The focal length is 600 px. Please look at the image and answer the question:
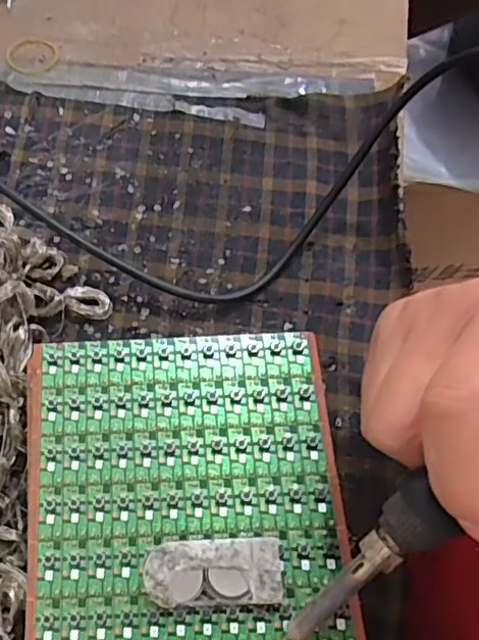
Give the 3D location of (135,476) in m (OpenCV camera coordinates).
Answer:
(-0.044, 0.065, 0.242)

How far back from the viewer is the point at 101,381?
25.7 cm

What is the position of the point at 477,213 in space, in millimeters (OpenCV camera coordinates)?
(261, -117, 753)

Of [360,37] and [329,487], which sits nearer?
[329,487]

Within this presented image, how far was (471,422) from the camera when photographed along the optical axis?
0.179 m

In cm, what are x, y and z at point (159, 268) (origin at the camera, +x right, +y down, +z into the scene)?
(-4.5, -2.6, 32.0)

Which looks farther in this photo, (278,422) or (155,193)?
(155,193)

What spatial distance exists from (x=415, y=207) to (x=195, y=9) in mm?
419

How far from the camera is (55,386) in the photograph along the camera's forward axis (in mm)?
254

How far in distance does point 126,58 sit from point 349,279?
0.191 meters

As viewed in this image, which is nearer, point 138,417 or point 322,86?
point 138,417

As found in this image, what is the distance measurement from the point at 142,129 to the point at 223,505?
22.0 cm

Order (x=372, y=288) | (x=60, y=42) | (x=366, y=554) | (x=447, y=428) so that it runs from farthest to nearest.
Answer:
(x=60, y=42)
(x=372, y=288)
(x=366, y=554)
(x=447, y=428)

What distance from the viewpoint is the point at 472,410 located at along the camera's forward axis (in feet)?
0.587

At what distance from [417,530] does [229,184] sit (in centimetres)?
21.3

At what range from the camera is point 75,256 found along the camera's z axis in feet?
1.029

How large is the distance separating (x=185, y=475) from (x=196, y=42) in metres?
0.270

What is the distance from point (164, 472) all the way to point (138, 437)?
0.060ft

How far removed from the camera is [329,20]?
40.1 cm

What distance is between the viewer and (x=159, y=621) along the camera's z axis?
21.9cm

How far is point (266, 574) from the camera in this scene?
0.224m

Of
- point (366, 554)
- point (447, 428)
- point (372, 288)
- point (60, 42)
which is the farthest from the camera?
point (60, 42)

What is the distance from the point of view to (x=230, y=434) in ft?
0.839
